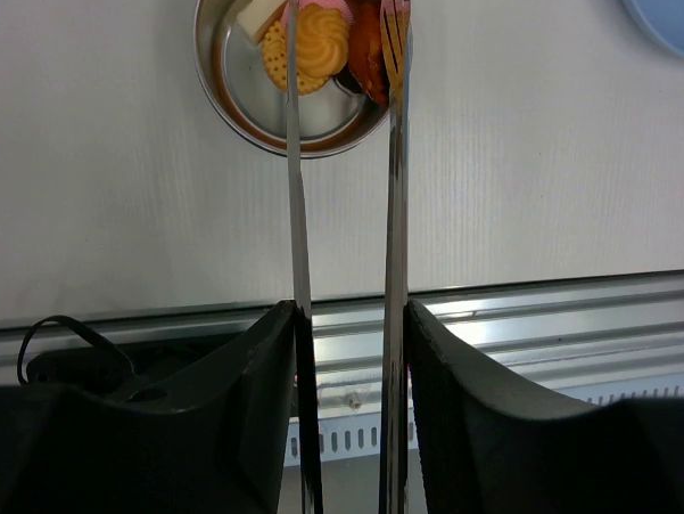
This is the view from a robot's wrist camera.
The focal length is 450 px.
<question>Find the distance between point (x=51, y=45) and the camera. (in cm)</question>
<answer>Point (x=51, y=45) has a depth from the camera of 27.3 centimeters.</answer>
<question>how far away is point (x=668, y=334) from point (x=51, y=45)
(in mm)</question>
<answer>In the real scene, point (x=51, y=45) and point (x=668, y=334) are separated by 526 millimeters, point to point.</answer>
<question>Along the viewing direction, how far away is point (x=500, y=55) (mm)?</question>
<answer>Point (x=500, y=55) lies at roughly 314 millimeters from the camera.</answer>
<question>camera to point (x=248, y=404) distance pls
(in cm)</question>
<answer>Seen from the camera, point (x=248, y=404) lies at a depth of 8.4 centimeters.</answer>
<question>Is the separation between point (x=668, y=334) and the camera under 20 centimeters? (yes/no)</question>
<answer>no</answer>
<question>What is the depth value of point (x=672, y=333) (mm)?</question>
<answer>In camera coordinates, point (x=672, y=333) has a depth of 391 millimeters.</answer>
